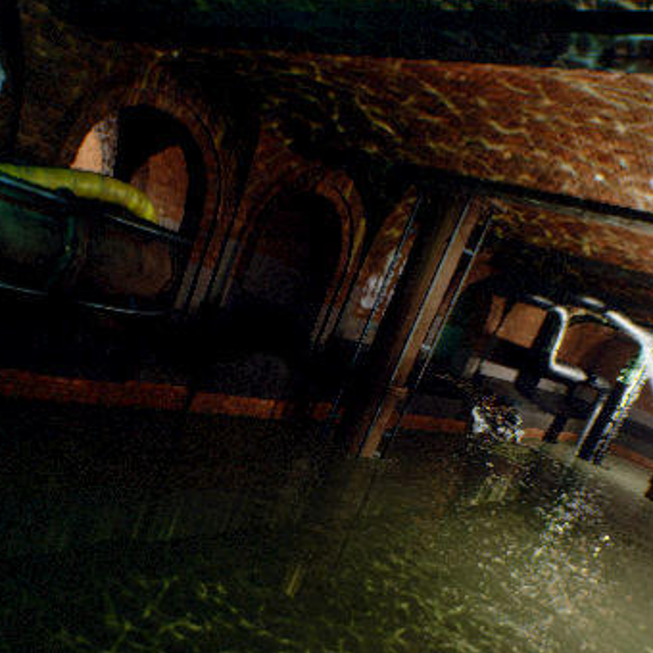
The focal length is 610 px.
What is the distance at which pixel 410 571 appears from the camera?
18.2 m

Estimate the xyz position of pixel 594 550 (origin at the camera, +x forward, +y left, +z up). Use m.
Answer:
(27.79, -11.77, -10.12)

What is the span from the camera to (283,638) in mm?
12344

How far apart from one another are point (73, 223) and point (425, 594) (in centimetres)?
1488

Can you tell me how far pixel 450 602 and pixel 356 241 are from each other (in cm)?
1084

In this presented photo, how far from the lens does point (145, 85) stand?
38.2ft

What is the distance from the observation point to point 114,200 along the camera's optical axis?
1019 centimetres

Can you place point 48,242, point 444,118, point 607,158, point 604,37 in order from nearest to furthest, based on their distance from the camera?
point 604,37 → point 48,242 → point 607,158 → point 444,118

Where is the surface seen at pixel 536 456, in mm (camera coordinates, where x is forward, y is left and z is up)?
(29088, -9493, -6170)

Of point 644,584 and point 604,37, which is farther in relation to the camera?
point 644,584

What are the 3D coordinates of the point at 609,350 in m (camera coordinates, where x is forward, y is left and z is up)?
(37.62, -15.83, -1.77)

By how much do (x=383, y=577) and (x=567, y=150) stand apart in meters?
12.6

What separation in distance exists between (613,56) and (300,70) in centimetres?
543

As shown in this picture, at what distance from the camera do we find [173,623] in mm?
11075

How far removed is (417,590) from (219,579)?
704 cm

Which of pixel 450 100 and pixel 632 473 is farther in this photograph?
pixel 632 473

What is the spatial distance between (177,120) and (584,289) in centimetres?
1274

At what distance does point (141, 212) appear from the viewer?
10.8 metres

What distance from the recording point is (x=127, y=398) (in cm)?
1100

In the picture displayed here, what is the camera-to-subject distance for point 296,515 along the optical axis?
16.2 m

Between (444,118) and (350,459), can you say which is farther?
(350,459)

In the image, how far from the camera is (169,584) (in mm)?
11880

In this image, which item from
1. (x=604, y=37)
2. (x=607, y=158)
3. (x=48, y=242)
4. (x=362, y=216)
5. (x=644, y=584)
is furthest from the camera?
(x=644, y=584)
